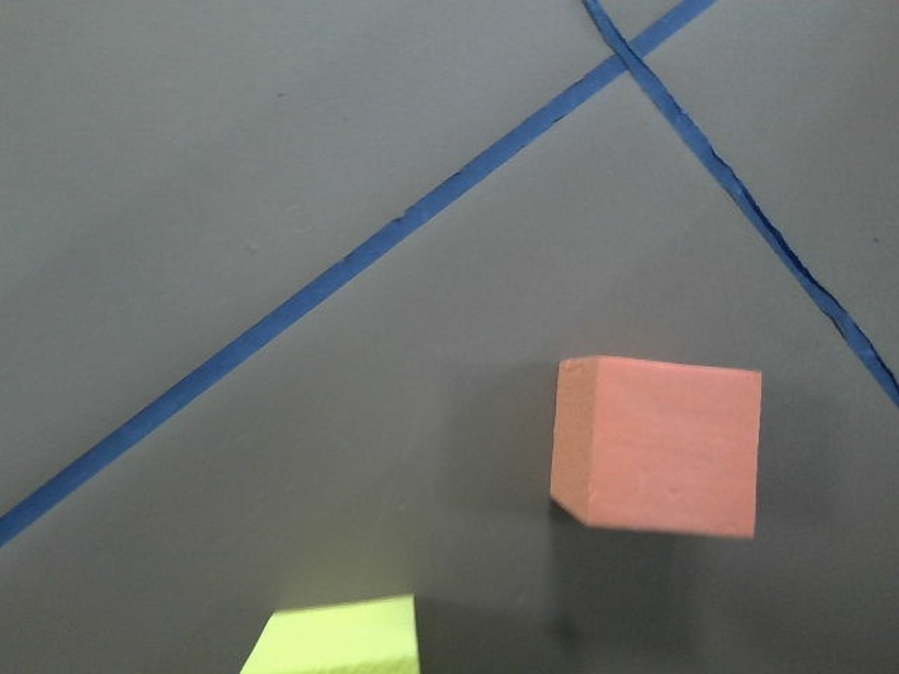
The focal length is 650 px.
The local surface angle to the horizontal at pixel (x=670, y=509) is 4°.
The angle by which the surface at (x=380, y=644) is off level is 89°.
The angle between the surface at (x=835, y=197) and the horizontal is 0°.
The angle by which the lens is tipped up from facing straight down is 7°.
